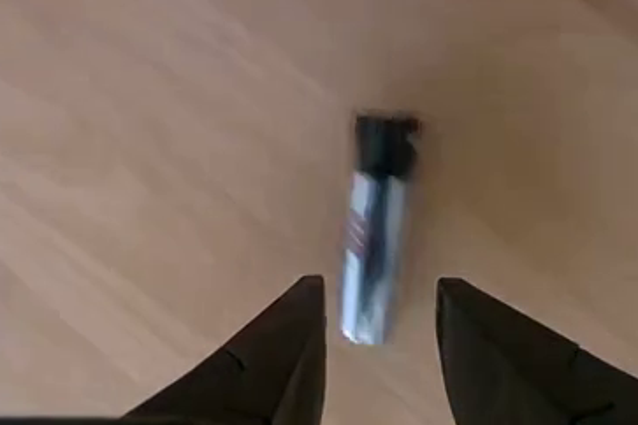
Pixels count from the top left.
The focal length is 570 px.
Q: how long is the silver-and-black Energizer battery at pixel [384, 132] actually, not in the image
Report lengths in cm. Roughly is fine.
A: 5
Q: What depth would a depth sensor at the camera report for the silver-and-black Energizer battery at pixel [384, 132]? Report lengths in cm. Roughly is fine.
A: 12
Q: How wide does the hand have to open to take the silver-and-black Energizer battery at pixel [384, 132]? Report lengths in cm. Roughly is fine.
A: 1
